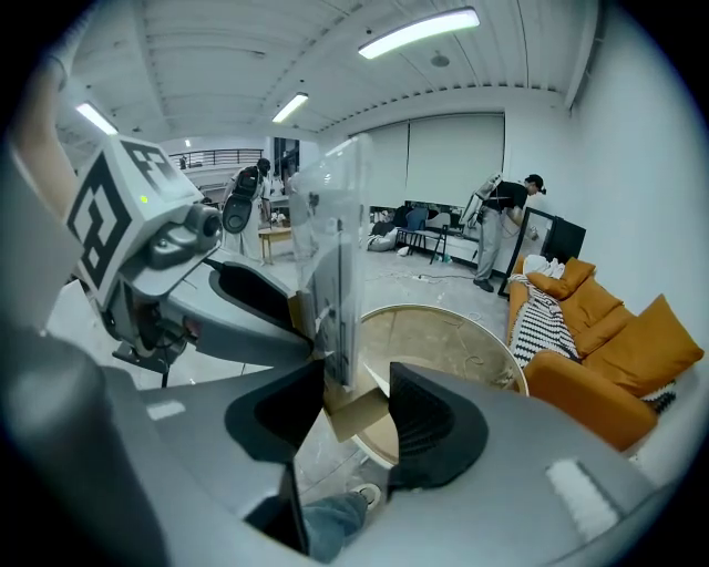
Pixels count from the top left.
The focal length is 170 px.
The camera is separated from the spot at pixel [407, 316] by 0.69m.
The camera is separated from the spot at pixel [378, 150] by 3.12m.
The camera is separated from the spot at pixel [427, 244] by 2.87m.
